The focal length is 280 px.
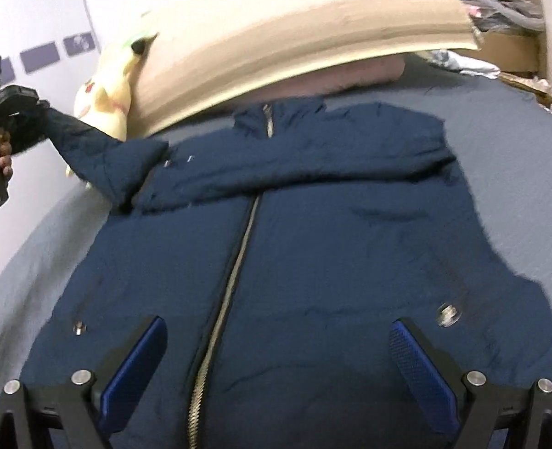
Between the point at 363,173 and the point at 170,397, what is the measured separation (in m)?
0.260

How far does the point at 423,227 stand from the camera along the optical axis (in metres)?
0.209

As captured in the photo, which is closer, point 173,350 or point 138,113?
point 173,350

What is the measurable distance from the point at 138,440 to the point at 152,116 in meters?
0.739

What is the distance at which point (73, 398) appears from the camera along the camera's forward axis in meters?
0.050

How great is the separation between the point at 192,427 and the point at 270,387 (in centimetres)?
5.3

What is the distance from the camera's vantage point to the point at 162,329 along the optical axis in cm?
10.3

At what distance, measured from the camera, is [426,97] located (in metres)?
0.505

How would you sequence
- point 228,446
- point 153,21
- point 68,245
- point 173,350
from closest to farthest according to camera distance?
point 228,446 → point 173,350 → point 68,245 → point 153,21

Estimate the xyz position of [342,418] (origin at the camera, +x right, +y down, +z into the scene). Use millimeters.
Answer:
(33, 96, 113)

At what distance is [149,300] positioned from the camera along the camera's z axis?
22.6 cm

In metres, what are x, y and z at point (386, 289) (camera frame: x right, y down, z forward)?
(0.074, 0.043, 0.173)

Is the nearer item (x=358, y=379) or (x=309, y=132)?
(x=358, y=379)

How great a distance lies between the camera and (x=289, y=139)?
37.3cm

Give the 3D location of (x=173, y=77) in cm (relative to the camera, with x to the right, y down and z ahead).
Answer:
(-25.5, -36.9, 60.4)

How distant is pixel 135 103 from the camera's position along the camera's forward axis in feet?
2.121

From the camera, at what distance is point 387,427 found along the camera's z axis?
0.335ft

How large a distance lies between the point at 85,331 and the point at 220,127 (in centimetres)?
50.4

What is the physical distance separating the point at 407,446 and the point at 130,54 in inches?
33.23

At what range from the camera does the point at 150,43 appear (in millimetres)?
603

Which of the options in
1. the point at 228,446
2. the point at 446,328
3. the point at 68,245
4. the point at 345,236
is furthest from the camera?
the point at 68,245

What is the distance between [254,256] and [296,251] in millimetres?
38

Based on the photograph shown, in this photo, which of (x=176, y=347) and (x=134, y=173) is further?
(x=134, y=173)
